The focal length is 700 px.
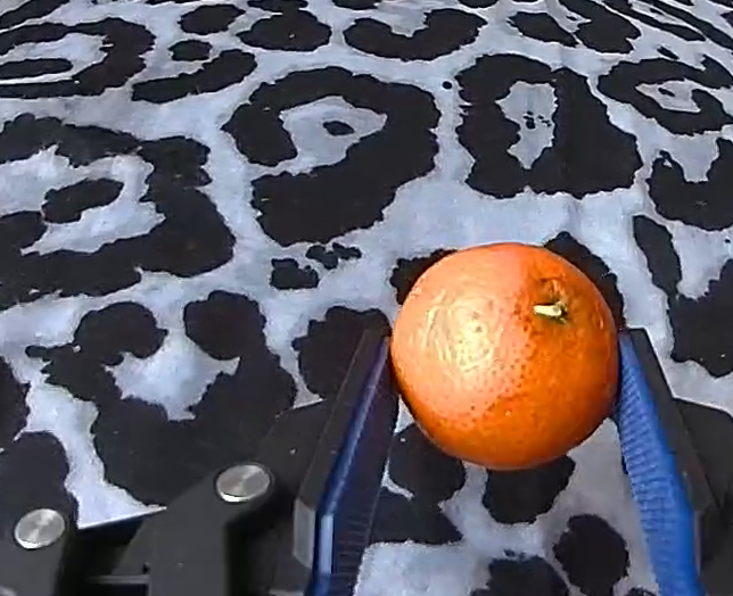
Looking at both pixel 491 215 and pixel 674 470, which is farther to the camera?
pixel 491 215

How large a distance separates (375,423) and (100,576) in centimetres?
4.9

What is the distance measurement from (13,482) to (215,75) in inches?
6.09

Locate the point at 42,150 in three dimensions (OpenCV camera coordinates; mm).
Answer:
(-104, -41, 202)

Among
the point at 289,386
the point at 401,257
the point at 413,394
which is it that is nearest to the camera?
the point at 413,394

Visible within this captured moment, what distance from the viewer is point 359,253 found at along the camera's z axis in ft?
0.642

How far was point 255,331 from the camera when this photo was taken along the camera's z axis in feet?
0.581

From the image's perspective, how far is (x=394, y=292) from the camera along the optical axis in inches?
7.46

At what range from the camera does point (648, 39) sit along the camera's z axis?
284 mm

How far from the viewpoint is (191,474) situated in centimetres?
15.2

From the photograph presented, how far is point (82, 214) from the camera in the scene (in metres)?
0.194

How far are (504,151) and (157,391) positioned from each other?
13.5cm

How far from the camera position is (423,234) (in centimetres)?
20.3

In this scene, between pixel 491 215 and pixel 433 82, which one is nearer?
pixel 491 215

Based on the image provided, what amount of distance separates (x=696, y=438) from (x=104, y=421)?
0.127 m

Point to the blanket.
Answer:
(58,159)

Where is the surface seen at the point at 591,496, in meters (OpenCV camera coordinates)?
(0.051, 0.049, 0.156)

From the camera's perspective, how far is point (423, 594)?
0.459 feet
